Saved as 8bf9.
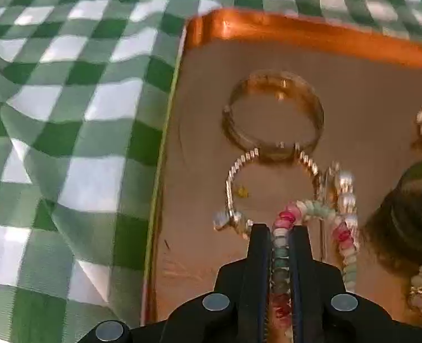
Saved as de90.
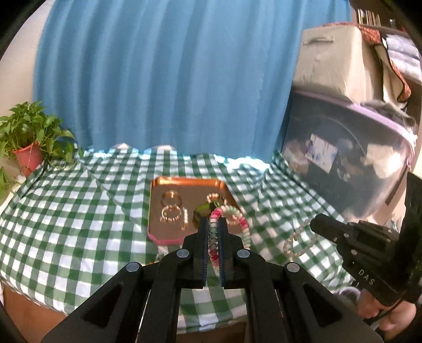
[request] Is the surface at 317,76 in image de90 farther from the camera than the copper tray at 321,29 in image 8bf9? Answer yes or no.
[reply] Yes.
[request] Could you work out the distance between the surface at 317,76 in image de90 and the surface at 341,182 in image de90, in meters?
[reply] 0.410 metres.
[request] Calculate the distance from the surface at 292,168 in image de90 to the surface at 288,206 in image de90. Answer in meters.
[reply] 0.278 metres.
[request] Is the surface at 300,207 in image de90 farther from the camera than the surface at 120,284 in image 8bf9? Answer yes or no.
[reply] Yes.
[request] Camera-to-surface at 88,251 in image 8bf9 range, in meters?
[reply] 0.149 metres.
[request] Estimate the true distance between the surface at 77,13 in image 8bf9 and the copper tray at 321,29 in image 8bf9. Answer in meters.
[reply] 0.210 metres.
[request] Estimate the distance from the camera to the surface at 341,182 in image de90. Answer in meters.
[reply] 0.461 metres.
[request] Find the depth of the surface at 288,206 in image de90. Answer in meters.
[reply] 0.537 metres.
